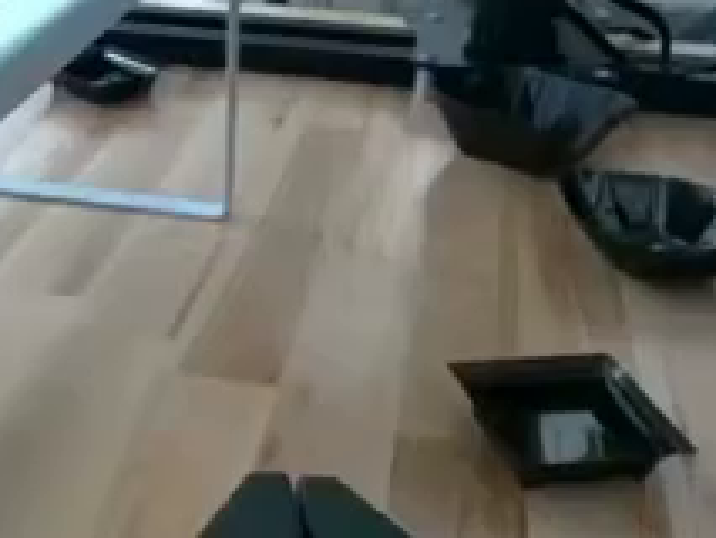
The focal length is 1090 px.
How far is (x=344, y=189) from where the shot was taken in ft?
1.864

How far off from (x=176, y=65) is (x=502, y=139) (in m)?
0.241

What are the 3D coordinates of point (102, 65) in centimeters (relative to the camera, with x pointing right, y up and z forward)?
(-16.3, 12.8, 68.3)

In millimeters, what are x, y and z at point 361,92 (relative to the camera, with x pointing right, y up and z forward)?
(-1, 112, 717)

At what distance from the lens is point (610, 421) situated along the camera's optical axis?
0.376 meters

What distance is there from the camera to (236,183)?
1.840ft

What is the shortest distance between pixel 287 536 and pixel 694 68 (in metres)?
0.694

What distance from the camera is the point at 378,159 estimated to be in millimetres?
608

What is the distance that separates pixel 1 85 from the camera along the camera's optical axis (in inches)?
8.18

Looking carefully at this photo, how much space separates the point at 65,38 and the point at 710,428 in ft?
0.878

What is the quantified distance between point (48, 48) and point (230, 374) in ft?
0.608

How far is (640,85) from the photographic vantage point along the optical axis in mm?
720

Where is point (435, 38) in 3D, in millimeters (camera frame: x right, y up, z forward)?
(47, 150, 742)

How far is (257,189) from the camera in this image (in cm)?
55.8

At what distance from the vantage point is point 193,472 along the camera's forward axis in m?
0.343

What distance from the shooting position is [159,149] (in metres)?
0.595

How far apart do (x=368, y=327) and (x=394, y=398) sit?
0.167ft

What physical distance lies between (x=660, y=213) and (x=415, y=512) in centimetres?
24.8
